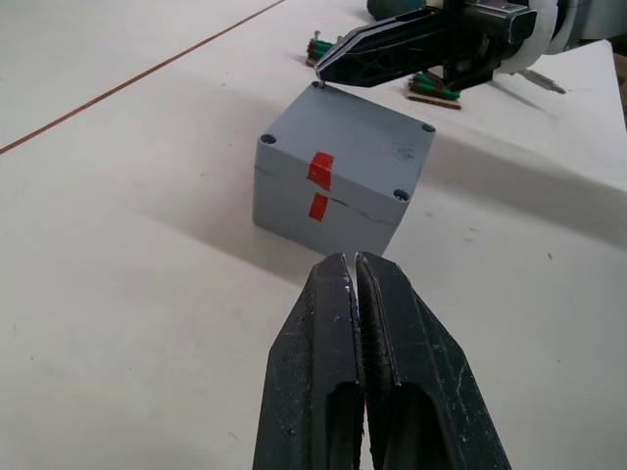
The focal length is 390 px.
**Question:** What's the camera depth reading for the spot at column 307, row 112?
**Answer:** Around 19.9 cm.

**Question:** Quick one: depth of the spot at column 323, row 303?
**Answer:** Around 7.2 cm.

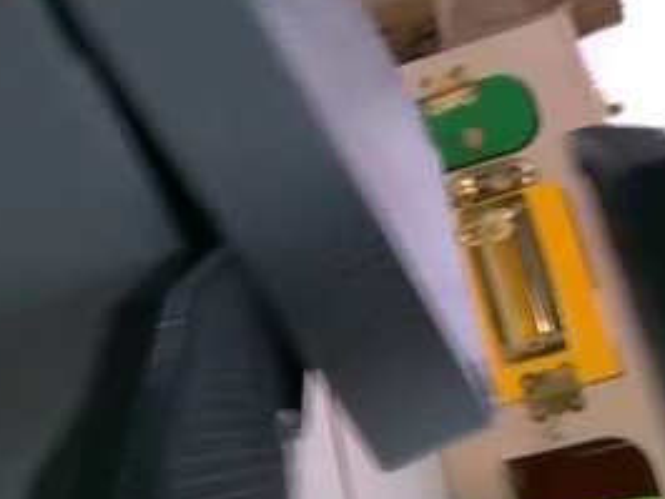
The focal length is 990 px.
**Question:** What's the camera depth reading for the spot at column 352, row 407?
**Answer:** Around 11.0 cm.

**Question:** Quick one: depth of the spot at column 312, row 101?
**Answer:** Around 9.8 cm.

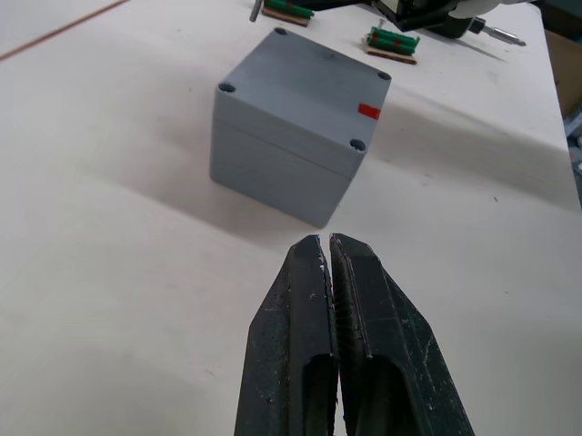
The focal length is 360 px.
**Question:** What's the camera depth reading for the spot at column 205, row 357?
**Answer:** Around 13.7 cm.

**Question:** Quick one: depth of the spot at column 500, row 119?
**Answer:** Around 31.9 cm.

